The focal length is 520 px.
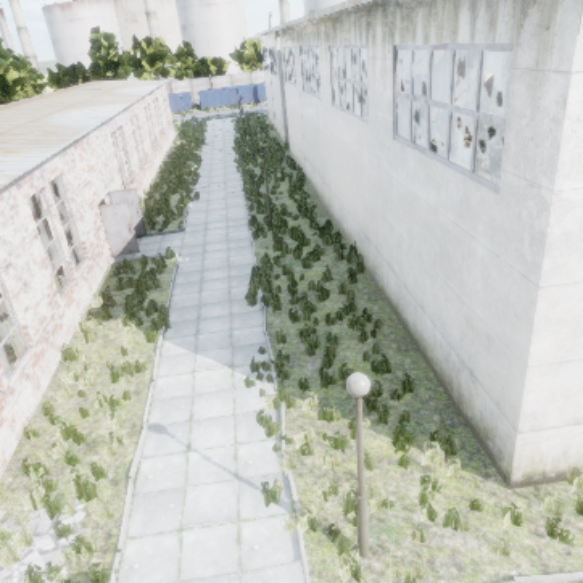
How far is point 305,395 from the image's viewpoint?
1200 centimetres

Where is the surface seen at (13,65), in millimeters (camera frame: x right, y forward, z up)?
(-27291, 50983, 22031)

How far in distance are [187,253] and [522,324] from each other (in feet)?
51.5

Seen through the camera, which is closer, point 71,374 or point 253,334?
point 71,374

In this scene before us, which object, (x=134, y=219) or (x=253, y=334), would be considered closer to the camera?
(x=253, y=334)

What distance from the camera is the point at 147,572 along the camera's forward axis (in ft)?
26.6

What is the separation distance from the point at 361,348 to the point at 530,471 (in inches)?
216

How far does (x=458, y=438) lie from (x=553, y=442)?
198 cm

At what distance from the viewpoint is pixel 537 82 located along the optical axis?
688 cm

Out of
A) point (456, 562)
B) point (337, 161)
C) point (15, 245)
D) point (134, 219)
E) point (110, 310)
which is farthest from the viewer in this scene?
point (134, 219)

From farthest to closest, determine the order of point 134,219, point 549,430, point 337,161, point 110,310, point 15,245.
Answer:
1. point 134,219
2. point 337,161
3. point 110,310
4. point 15,245
5. point 549,430

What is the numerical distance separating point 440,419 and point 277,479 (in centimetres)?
370

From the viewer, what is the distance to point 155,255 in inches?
833

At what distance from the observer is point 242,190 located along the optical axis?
29.7m

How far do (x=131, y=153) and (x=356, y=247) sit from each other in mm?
16121

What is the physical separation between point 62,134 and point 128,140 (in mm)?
9638

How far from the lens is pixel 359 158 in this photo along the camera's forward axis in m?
17.0

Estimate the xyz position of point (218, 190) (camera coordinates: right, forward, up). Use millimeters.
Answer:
(-4340, 30413, 5818)

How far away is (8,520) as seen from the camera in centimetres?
930

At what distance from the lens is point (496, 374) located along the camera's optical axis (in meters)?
8.99

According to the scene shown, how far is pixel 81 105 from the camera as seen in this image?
2863 cm

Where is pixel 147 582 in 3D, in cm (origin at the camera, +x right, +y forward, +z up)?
(-231, 794, -466)
